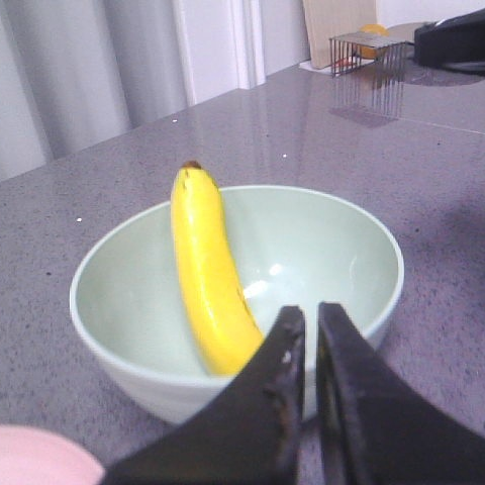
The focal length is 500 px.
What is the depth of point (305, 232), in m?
0.391
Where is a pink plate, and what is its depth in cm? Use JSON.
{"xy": [23, 455], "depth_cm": 27.5}
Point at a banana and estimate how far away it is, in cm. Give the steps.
Location: (228, 335)
Edges: (179, 277), (233, 261)
Size in pixels = √((233 - 179)² + (277 - 261)²) = 56 px
Real size ≈ 3.8 cm
Depth = focal length · real size / size in pixels = 500 · 3.8 / 56 = 33.9 cm
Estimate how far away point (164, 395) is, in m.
0.238
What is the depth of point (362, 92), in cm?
90.5
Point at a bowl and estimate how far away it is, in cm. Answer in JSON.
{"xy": [306, 248], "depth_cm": 39.2}
